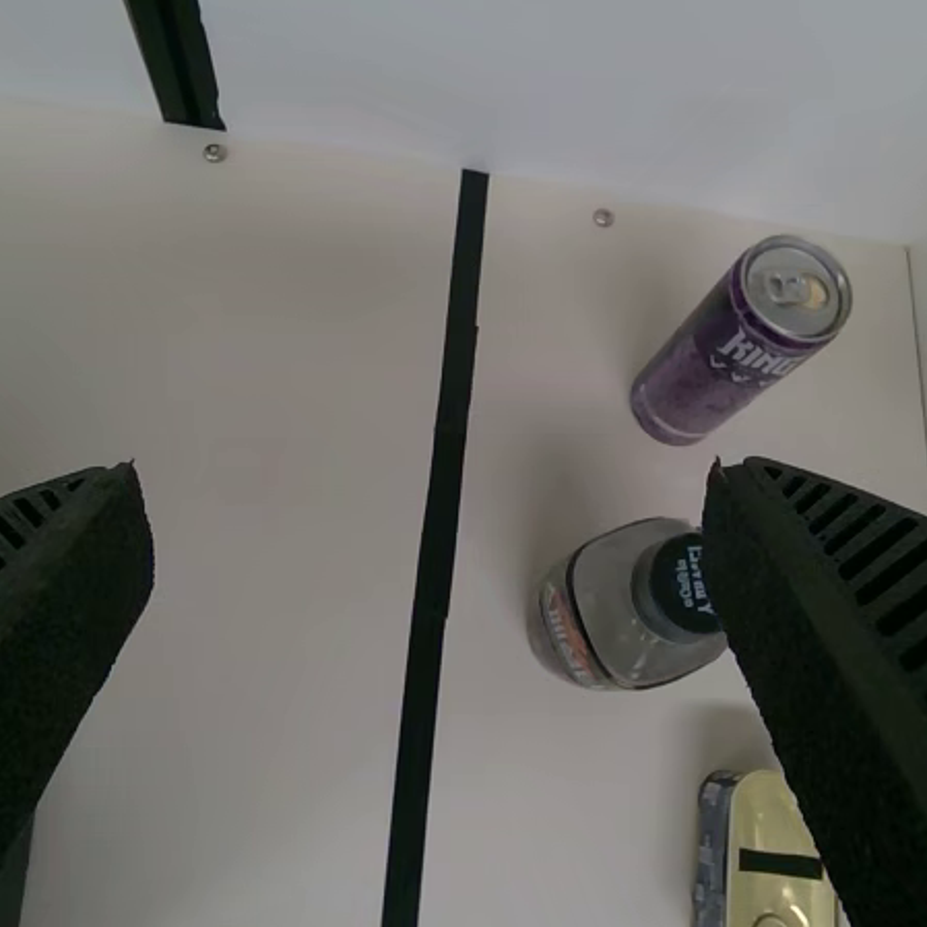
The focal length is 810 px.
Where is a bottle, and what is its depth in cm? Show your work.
Pixel: (626, 610)
Edge pixels: (603, 535), (641, 690)
Span in the image = √((641 - 603)² + (690 - 535)²) = 160 px
Physical span ≈ 6.5 cm
Depth = focal length · physical span / span in the image = 810 · 6.5 / 160 = 32.9 cm
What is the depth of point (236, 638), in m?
0.423
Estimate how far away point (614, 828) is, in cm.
42.2
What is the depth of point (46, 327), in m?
0.462
